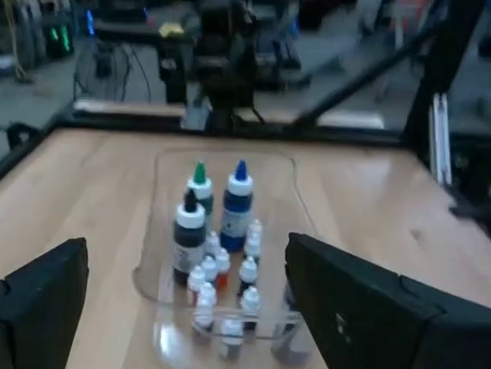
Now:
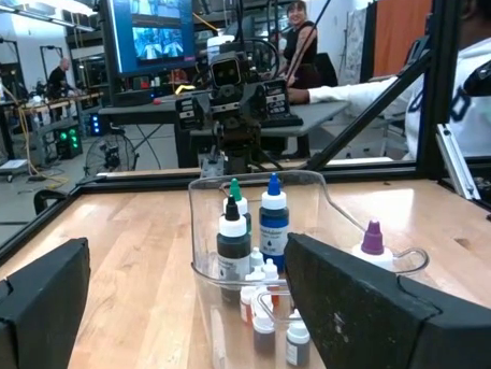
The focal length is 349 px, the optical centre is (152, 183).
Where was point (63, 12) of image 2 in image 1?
out of view
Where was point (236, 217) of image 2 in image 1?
[194, 209]
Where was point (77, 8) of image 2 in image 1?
out of view
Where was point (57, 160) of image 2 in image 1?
[46, 62]
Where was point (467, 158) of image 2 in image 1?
[453, 134]
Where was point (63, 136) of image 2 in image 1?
[54, 35]
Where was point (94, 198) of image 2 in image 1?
[69, 134]
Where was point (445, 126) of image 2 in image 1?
[441, 97]
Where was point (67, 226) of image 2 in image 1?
[39, 167]
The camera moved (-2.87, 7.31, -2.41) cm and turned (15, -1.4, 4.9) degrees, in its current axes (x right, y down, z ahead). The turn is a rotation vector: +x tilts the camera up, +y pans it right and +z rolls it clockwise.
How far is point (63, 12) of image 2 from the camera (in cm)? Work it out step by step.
In image 1: out of view, so can't triangulate
Estimated depth ≈ 504.5 cm
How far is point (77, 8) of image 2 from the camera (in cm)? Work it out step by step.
In image 1: out of view, so can't triangulate
Estimated depth ≈ 490.0 cm
